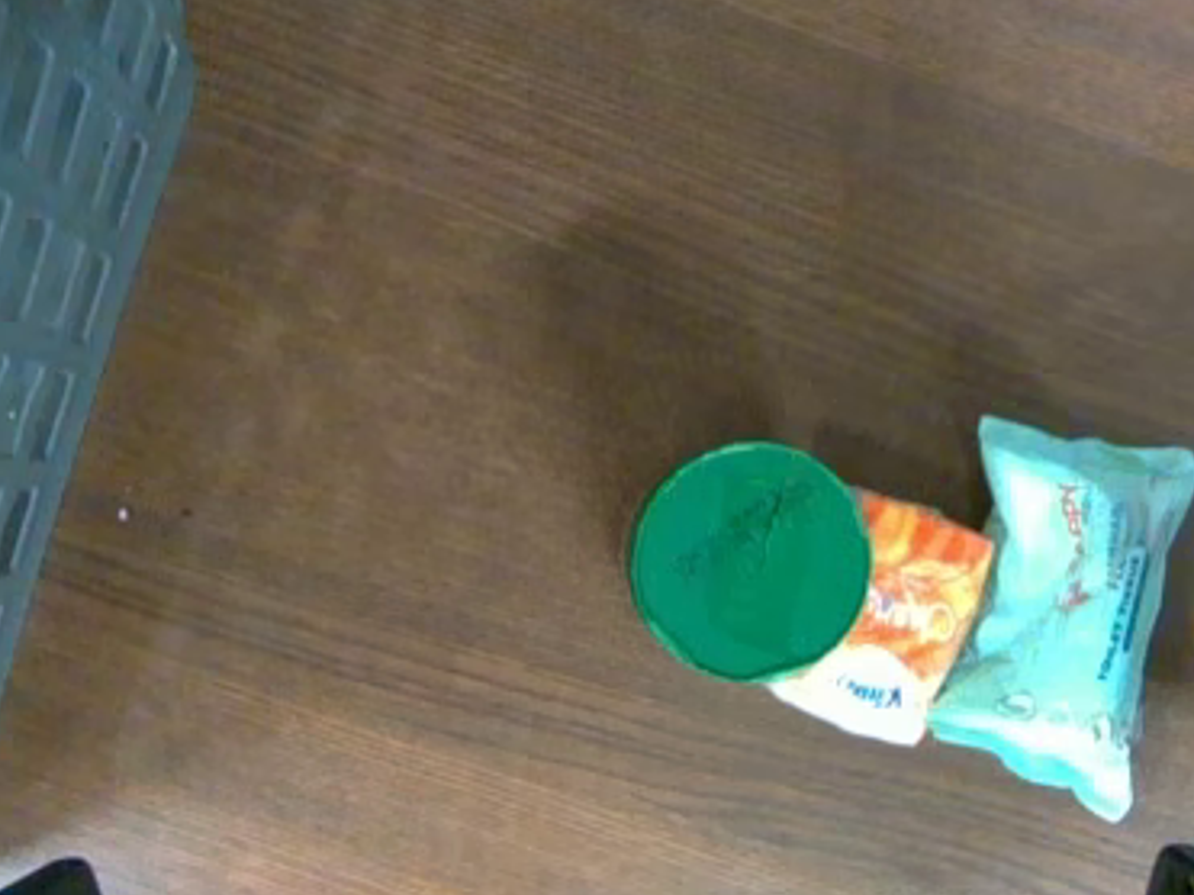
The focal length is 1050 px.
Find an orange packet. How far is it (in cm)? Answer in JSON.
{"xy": [870, 687], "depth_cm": 34.0}
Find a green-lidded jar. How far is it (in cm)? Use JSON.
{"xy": [748, 539], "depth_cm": 28.6}
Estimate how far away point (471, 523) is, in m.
0.364
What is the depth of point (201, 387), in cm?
35.9
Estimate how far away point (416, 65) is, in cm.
36.1
